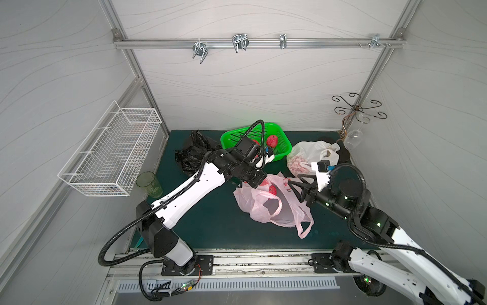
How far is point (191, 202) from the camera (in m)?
0.460
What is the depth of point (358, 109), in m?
0.901
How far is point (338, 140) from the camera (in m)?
1.072
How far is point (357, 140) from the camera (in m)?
0.895
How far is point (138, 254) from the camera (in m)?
0.455
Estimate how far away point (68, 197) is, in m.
0.549
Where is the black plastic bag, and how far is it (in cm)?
(197, 148), 97.6 cm
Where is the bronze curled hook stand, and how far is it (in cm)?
(363, 116), 83.1 cm
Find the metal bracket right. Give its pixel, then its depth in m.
(375, 40), 0.783 m
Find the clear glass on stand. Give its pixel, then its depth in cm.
(355, 136), 89.2 cm
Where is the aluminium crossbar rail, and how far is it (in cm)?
(119, 43), 79.0 cm
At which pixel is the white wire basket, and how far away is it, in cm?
(109, 158), 70.4 cm
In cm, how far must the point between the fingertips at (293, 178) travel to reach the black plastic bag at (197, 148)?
54.7
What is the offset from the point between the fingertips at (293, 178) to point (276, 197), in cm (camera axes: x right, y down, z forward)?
-6.3, 6.3, -1.9
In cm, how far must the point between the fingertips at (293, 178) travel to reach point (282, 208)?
11.3
